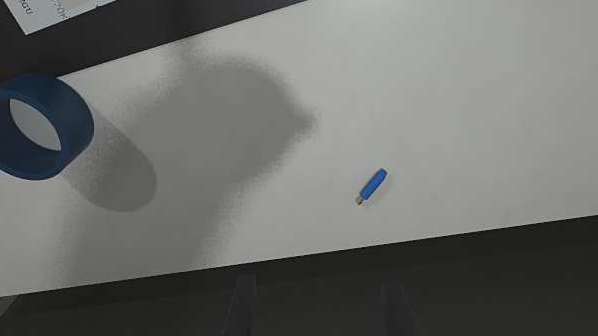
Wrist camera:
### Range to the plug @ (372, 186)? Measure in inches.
Roughly 17 inches.

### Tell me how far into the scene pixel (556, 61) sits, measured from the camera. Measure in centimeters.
Roughly 36 centimeters.

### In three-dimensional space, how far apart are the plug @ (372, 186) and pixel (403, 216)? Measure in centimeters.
Roughly 6 centimeters.

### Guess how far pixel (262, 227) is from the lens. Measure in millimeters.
Roughly 466 millimeters.

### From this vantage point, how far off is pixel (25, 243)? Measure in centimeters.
Roughly 49 centimeters.

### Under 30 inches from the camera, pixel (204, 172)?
Yes.

